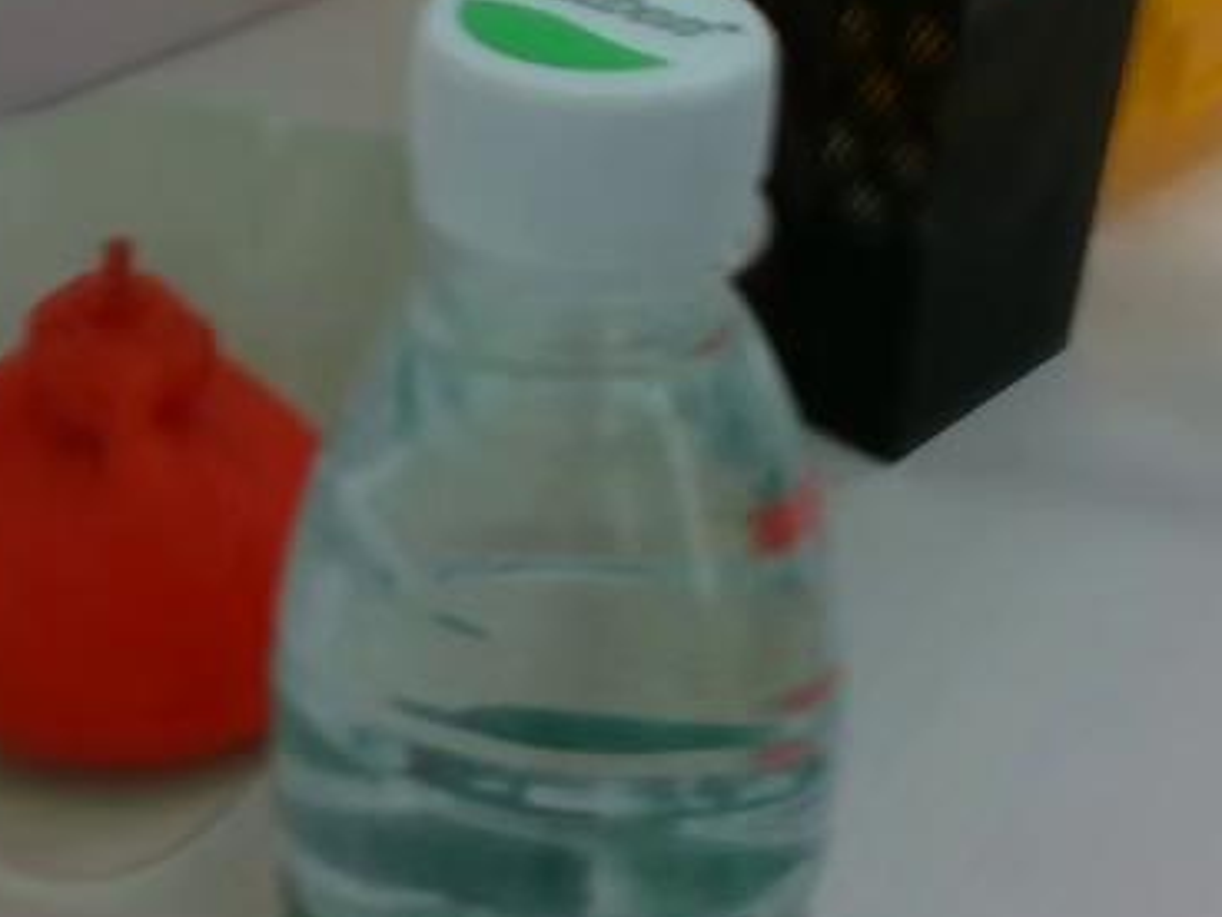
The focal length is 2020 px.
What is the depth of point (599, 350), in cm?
18.1
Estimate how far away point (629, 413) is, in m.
0.185
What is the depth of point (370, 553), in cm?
19.5
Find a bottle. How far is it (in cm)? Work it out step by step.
Pixel: (562, 639)
Edge pixels: (303, 514), (815, 514)
Apparent size = 815 − 303 = 512 px
Real size ≈ 5.2 cm
Depth = focal length × real size ÷ apparent size = 2020 × 5.2 ÷ 512 = 20.5 cm
